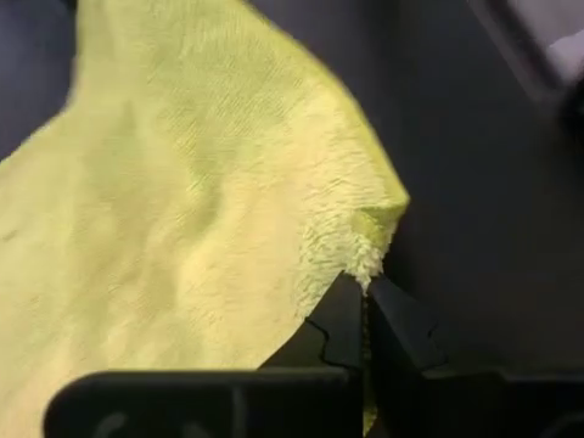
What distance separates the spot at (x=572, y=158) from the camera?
19 centimetres or so.
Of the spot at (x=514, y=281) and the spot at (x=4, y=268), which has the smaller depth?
That's the spot at (x=514, y=281).
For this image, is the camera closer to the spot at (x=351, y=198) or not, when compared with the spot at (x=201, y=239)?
Yes.
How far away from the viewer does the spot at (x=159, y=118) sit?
About 23 centimetres from the camera.
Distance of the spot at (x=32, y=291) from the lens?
The depth is 22 centimetres.
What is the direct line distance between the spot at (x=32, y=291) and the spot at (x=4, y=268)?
Around 3 centimetres, point to point.
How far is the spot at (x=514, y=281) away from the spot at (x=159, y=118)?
approx 21 centimetres
